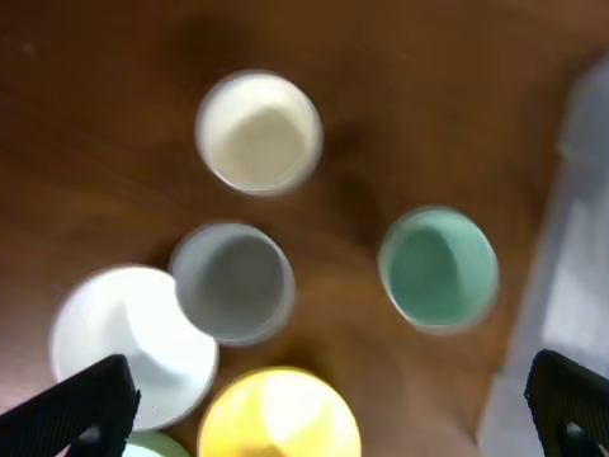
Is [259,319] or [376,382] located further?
[376,382]

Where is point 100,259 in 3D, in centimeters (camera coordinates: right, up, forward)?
(-17.2, -2.6, 36.2)

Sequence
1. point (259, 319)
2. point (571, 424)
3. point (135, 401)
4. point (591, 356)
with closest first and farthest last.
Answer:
point (571, 424), point (135, 401), point (259, 319), point (591, 356)

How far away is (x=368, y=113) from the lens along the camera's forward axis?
14.02 inches

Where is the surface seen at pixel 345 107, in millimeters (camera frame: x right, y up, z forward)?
(36, 105, 357)

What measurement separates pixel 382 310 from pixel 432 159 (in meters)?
0.14

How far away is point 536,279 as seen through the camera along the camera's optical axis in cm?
34.7

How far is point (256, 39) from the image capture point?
36.1 cm

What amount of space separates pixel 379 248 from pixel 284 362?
0.13m

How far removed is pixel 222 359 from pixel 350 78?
0.27m

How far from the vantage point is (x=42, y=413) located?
70mm

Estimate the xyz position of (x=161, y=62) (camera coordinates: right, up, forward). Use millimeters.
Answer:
(-122, 142, 363)

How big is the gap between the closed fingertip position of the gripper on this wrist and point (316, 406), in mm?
280

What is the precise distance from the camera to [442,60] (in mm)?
355

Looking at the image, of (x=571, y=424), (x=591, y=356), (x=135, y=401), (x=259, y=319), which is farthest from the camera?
(x=591, y=356)

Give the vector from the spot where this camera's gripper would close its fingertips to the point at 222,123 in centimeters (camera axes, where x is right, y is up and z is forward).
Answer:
(-6.4, 10.8, 20.3)

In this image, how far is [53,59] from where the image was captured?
367 millimetres

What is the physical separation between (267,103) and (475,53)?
0.633 ft

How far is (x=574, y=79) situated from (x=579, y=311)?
20.7 cm

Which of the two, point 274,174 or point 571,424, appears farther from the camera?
point 274,174

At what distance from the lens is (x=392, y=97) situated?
14.00 inches

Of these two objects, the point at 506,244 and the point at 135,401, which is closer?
the point at 135,401

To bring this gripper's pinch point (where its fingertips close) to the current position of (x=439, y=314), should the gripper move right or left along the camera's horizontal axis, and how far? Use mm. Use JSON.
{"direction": "right", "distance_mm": 91}

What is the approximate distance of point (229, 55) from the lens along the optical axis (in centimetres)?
36.1

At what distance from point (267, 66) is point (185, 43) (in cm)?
7.3

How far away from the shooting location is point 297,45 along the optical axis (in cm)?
36.0

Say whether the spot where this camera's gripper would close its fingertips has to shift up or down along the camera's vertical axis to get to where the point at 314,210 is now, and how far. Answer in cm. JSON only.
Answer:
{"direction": "up", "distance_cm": 5.0}
